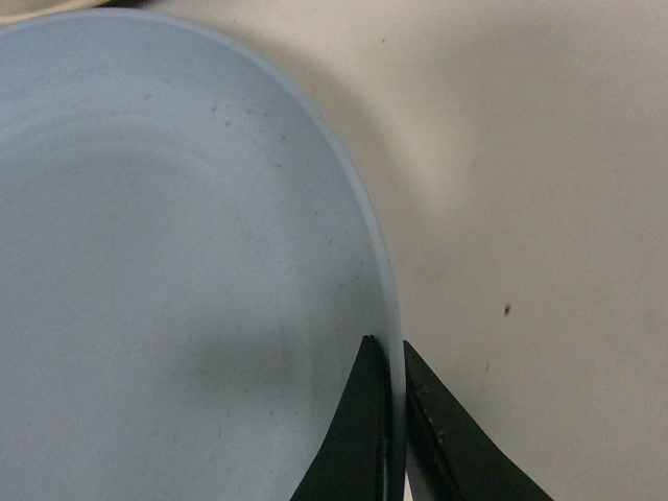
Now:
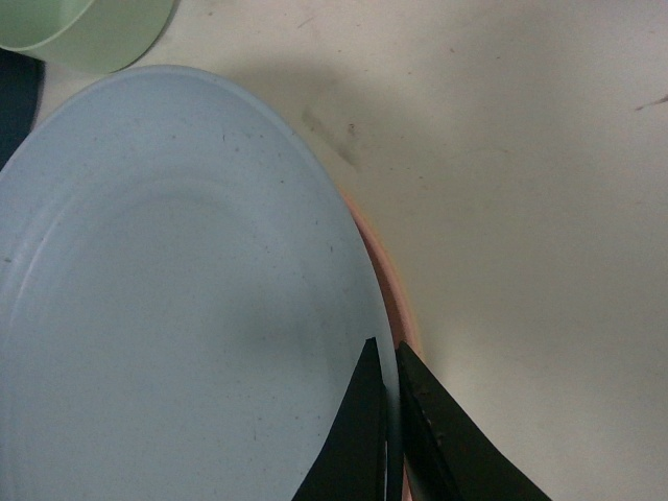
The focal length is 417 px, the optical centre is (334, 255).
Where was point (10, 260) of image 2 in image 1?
out of view
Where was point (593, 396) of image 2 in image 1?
out of view
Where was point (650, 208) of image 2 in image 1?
out of view
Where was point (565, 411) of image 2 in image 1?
out of view
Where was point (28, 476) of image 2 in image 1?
out of view
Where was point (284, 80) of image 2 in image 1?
out of view
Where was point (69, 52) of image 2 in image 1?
out of view
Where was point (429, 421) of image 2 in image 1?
on the gripper
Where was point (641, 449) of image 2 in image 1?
out of view
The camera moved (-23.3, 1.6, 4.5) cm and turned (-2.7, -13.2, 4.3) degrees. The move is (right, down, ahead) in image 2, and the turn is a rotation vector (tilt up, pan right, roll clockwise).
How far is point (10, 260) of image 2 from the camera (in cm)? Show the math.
Match in image 1: out of view, so can't triangulate
Estimated depth ≈ 18.9 cm
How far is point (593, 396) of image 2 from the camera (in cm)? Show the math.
Match in image 1: out of view, so can't triangulate
Estimated depth ≈ 14.5 cm
